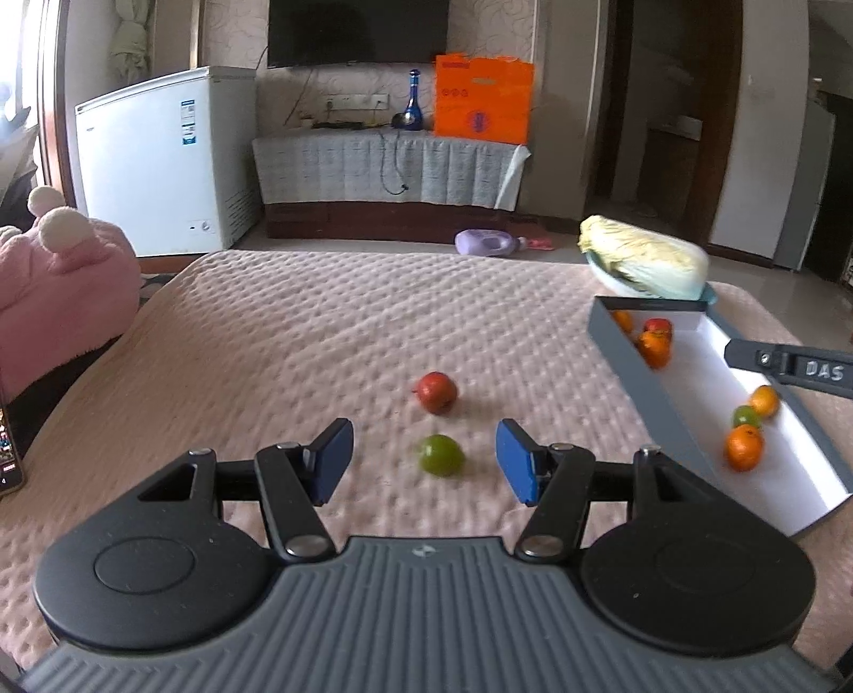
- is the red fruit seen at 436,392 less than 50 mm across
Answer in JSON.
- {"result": true}
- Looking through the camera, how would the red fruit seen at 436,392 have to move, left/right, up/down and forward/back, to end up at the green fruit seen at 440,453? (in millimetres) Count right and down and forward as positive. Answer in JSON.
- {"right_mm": 2, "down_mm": 33, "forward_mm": -47}
